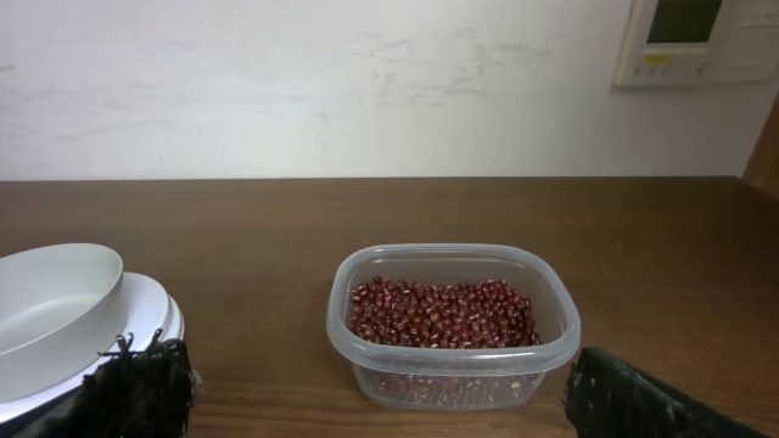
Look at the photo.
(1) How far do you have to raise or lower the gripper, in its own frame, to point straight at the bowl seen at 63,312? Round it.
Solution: You'd move 12 cm down.
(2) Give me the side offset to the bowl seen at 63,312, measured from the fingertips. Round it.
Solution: 25 cm to the left, approximately.
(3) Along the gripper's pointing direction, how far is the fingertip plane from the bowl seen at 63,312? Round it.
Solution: Around 17 cm forward.
